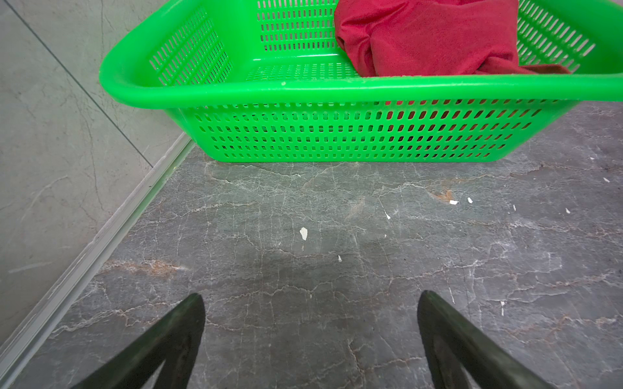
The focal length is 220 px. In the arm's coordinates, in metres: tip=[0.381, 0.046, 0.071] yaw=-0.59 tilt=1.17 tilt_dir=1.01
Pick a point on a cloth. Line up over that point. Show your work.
Cloth: at (397, 37)
Where the gripper would land: (314, 333)
Offset right in the picture ≈ 0.094 m
Offset up in the picture ≈ 0.236 m
Picture right, in the arm's axes = (cos(yaw), sin(yaw)) = (cos(-0.59), sin(-0.59)) = (0.831, -0.556)
Picture up, in the arm's axes = (-sin(yaw), cos(yaw)) = (0.556, 0.831)
Move = offset right * picture right + offset up * picture up = 0.094 * (0.831, -0.556) + 0.236 * (0.556, 0.831) = (0.209, 0.144) m
New position = tip + move = (0.381, 0.046) + (0.209, 0.144) = (0.590, 0.190) m
Length of the move = sqrt(0.209^2 + 0.144^2) = 0.254 m
Lined up to begin with (within 0.02 m)? 0.254 >= 0.02, so no
